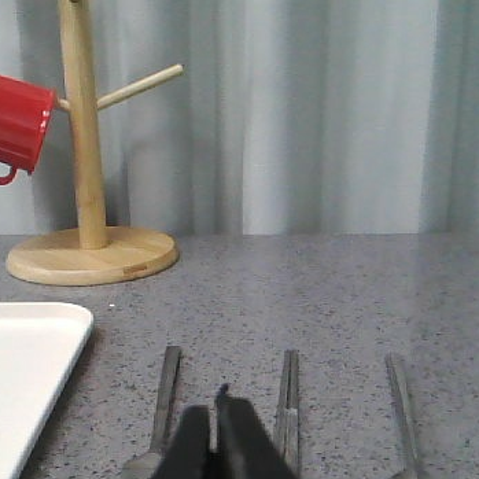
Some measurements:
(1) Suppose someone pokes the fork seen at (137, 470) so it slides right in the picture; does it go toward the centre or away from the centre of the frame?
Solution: toward the centre
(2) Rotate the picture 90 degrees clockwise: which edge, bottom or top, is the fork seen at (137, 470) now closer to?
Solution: top
